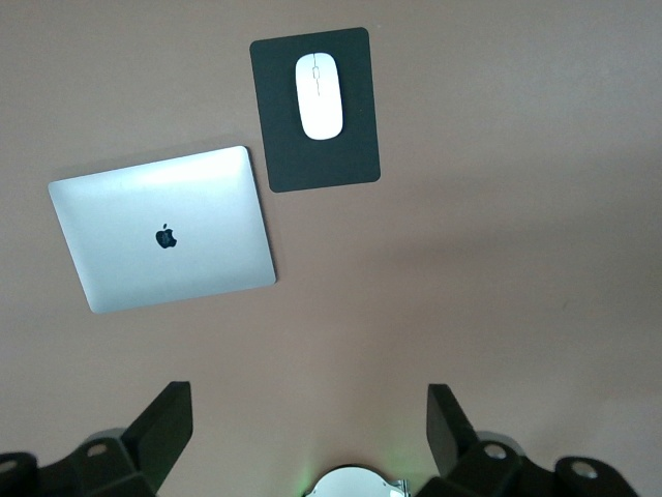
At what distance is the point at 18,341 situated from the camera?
2.150 ft

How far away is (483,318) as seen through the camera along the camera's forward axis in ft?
2.118

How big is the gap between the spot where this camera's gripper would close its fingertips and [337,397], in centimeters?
54.8

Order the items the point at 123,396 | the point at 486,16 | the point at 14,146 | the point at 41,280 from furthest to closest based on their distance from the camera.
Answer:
the point at 123,396
the point at 41,280
the point at 14,146
the point at 486,16

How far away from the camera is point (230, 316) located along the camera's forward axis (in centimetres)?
64.5

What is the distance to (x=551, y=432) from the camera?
2.292 feet

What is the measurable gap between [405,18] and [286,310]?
45.7 centimetres

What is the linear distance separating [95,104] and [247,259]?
0.307 metres

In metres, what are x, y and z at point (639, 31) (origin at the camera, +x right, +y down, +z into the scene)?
(0.416, -0.301, 0.543)

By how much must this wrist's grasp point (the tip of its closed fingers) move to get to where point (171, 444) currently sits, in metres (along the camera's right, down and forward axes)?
(-0.044, 0.002, -0.032)

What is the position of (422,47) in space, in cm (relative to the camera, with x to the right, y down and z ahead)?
(12.1, -28.3, 54.8)

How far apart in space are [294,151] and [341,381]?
1.250ft

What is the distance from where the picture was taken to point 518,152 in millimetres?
582

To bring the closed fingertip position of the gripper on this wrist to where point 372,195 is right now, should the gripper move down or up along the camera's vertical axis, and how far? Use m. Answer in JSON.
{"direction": "up", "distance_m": 0.148}

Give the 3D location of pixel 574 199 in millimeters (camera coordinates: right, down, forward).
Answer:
(362, -81, 599)

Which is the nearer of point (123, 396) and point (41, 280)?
point (41, 280)

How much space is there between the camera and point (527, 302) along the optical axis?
639 mm

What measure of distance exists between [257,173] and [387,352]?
1.156ft

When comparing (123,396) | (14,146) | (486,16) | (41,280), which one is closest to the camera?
(486,16)

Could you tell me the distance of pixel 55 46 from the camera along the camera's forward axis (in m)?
0.547

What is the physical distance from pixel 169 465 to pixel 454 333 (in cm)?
58.3

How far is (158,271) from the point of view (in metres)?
0.621

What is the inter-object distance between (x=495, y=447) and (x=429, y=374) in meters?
0.596

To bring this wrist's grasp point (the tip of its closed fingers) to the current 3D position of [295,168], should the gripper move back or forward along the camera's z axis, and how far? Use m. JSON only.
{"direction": "forward", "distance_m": 0.424}

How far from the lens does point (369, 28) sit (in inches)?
21.36

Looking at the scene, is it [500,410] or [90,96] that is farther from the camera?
[500,410]
